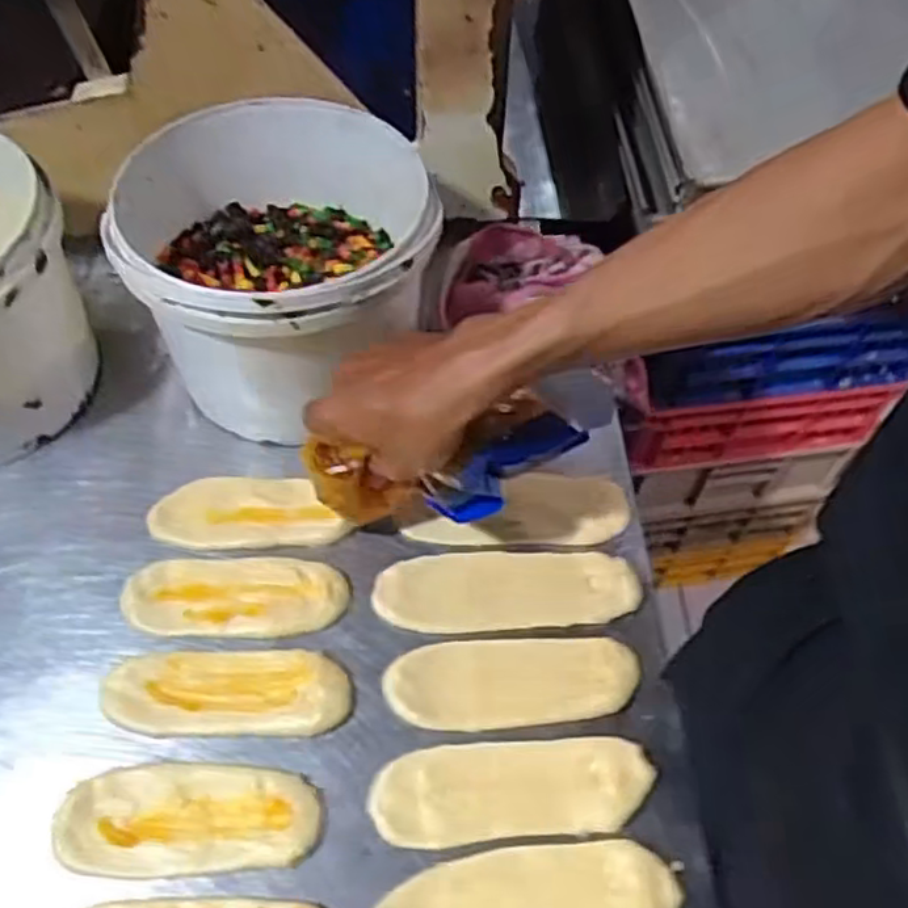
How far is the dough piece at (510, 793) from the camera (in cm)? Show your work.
Opposite edges: (366, 806), (656, 776)
True size ≈ 17.8 cm
Size in the image = √((656 - 366)² + (806 - 776)²) = 292 px
Focal length ≈ 870 px
Distance from the camera = focal length × true size / size in the image = 870 × 17.8 / 292 = 53.0 cm
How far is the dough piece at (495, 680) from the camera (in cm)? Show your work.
Opposite edges: (381, 689), (639, 680)
True size ≈ 16.8 cm
Size in the image = √((639 - 381)² + (689 - 680)²) = 258 px
Distance from the camera = focal length × true size / size in the image = 870 × 16.8 / 258 = 56.7 cm
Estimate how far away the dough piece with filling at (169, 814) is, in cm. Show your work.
Opposite edges: (52, 821), (322, 821)
True size ≈ 15.9 cm
Size in the image = 322 - 52 = 270 px
Distance from the camera = focal length × true size / size in the image = 870 × 15.9 / 270 = 51.2 cm
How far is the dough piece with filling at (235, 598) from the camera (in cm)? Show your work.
Opposite edges: (120, 597), (350, 597)
True size ≈ 15.7 cm
Size in the image = 350 - 120 = 230 px
Distance from the camera = focal length × true size / size in the image = 870 × 15.7 / 230 = 59.4 cm
